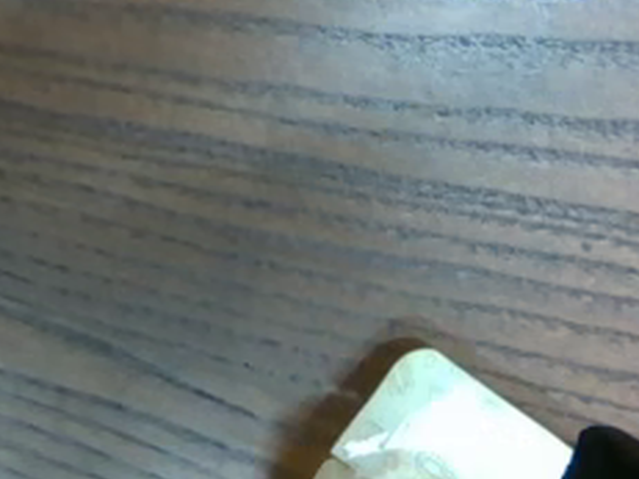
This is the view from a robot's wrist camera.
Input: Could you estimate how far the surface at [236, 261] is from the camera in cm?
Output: 18.0 cm
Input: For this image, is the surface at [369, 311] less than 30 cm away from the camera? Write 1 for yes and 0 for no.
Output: 1
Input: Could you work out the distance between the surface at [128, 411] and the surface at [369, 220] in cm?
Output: 6.3 cm
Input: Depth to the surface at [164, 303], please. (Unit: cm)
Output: 18.0 cm
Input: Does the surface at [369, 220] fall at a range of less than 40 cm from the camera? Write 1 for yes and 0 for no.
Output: 1
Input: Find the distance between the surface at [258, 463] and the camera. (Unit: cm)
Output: 19.3 cm
